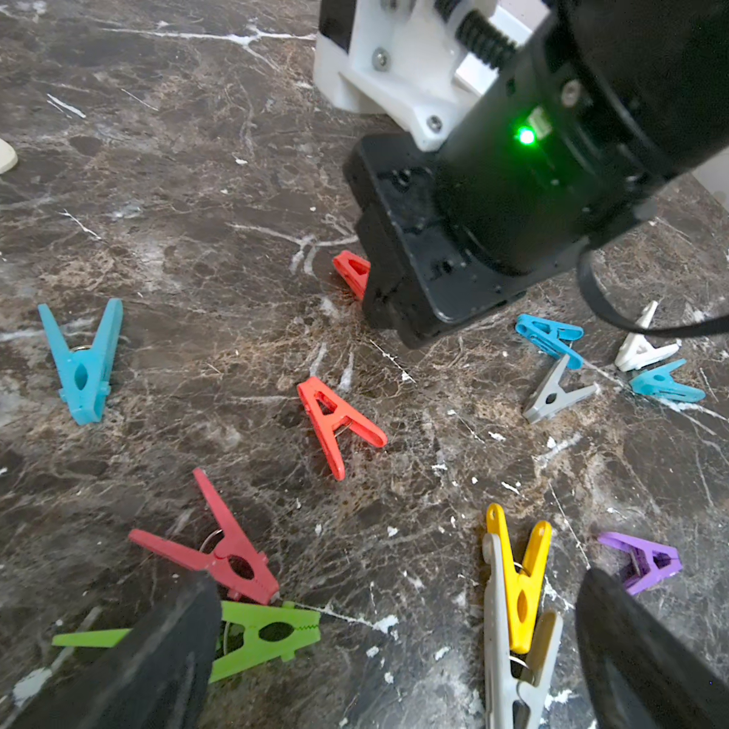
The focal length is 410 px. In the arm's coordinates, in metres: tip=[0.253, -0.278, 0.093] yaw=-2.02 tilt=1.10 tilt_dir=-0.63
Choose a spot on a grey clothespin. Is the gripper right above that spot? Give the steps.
Grey clothespin: pixel (506, 689)
Spot straight below the gripper: (325, 621)
Error right in the picture: about 0.070 m
Error up in the picture: about -0.021 m
Picture right, in the arm's axes = (cos(yaw), sin(yaw)) = (cos(-2.02), sin(-2.02)) = (-0.434, -0.901)
Picture up, in the arm's axes = (-sin(yaw), cos(yaw)) = (0.901, -0.434)
Move = error right * picture right + error up * picture up = 0.070 * (-0.434, -0.901) + (-0.021) * (0.901, -0.434) = (-0.049, -0.054) m
Goal = tip + move = (0.253, -0.278) + (-0.049, -0.054) = (0.204, -0.332) m
Length of the move = sqrt((-0.049)^2 + (-0.054)^2) = 0.073 m
Lined up (within 0.02 m)? 0.073 >= 0.02, so no
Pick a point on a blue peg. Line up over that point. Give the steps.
Blue peg: pixel (85, 366)
Spot straight below the gripper: (325, 621)
Error right in the picture: about -0.110 m
Error up in the picture: about 0.083 m
Picture right, in the arm's axes = (cos(yaw), sin(yaw)) = (cos(-2.02), sin(-2.02)) = (-0.434, -0.901)
Picture up, in the arm's axes = (-sin(yaw), cos(yaw)) = (0.901, -0.434)
Move = error right * picture right + error up * picture up = -0.110 * (-0.434, -0.901) + 0.083 * (0.901, -0.434) = (0.123, 0.063) m
Goal = tip + move = (0.253, -0.278) + (0.123, 0.063) = (0.376, -0.215) m
Length of the move = sqrt(0.123^2 + 0.063^2) = 0.138 m
Lined up already (within 0.02 m)? 0.138 >= 0.02, so no
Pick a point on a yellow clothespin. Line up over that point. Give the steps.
Yellow clothespin: pixel (523, 583)
Spot straight below the gripper: (325, 621)
Error right in the picture: about 0.084 m
Error up in the picture: about 0.014 m
Picture right, in the arm's axes = (cos(yaw), sin(yaw)) = (cos(-2.02), sin(-2.02)) = (-0.434, -0.901)
Picture up, in the arm's axes = (-sin(yaw), cos(yaw)) = (0.901, -0.434)
Move = error right * picture right + error up * picture up = 0.084 * (-0.434, -0.901) + 0.014 * (0.901, -0.434) = (-0.024, -0.082) m
Goal = tip + move = (0.253, -0.278) + (-0.024, -0.082) = (0.229, -0.360) m
Length of the move = sqrt((-0.024)^2 + (-0.082)^2) = 0.085 m
Lined up already (within 0.02 m)? 0.085 >= 0.02, so no
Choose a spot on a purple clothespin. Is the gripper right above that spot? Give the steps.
Purple clothespin: pixel (657, 557)
Spot straight below the gripper: (325, 621)
Error right in the picture: about 0.179 m
Error up in the picture: about 0.031 m
Picture right, in the arm's axes = (cos(yaw), sin(yaw)) = (cos(-2.02), sin(-2.02)) = (-0.434, -0.901)
Picture up, in the arm's axes = (-sin(yaw), cos(yaw)) = (0.901, -0.434)
Move = error right * picture right + error up * picture up = 0.179 * (-0.434, -0.901) + 0.031 * (0.901, -0.434) = (-0.050, -0.175) m
Goal = tip + move = (0.253, -0.278) + (-0.050, -0.175) = (0.203, -0.453) m
Length of the move = sqrt((-0.050)^2 + (-0.175)^2) = 0.182 m
Lined up (within 0.02 m)? 0.182 >= 0.02, so no
